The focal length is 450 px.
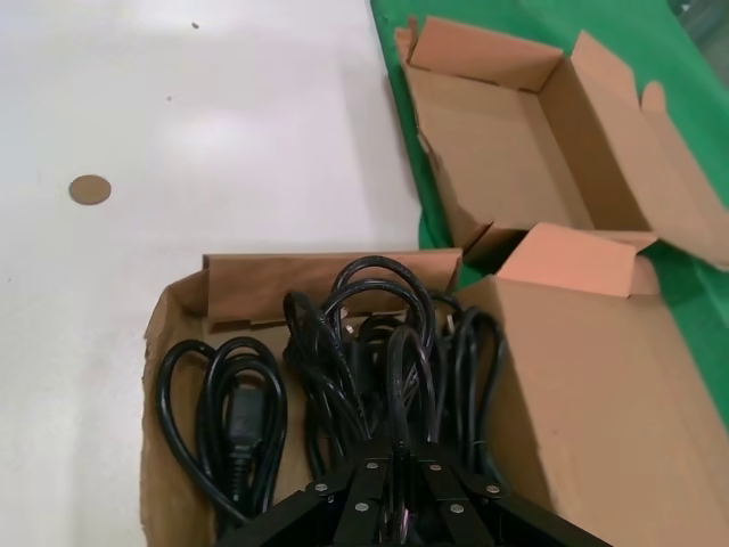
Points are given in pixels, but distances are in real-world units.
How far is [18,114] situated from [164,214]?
133 mm

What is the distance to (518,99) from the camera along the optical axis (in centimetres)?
51.4

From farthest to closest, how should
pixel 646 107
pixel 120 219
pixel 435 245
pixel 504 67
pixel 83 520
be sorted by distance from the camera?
pixel 646 107
pixel 504 67
pixel 435 245
pixel 120 219
pixel 83 520

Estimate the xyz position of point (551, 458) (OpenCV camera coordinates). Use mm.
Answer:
(117, 116, 280)

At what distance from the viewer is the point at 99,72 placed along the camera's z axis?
36.5cm

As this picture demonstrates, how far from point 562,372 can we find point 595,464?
0.210 feet

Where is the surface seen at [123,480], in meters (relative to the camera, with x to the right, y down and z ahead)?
(-0.135, 0.114, 0.246)

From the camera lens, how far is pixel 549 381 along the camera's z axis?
313mm

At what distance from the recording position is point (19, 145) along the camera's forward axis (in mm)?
316

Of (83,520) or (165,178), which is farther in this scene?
(165,178)

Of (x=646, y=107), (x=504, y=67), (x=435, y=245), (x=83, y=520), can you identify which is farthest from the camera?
(x=646, y=107)

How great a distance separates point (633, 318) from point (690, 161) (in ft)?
1.00

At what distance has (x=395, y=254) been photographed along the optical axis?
303mm

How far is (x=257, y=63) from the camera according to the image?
0.42 m

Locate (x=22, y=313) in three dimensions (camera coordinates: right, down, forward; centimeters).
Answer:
(-20.9, 2.3, 26.8)

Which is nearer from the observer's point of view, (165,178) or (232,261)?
(232,261)

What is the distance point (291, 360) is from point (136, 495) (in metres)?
0.11

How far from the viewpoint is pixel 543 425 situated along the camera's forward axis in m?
0.29

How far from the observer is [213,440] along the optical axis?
242 mm

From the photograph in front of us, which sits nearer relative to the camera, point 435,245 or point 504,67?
point 435,245

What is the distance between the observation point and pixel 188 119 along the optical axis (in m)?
0.37

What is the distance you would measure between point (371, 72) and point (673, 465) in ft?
1.47

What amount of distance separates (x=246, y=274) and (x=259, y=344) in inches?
1.79
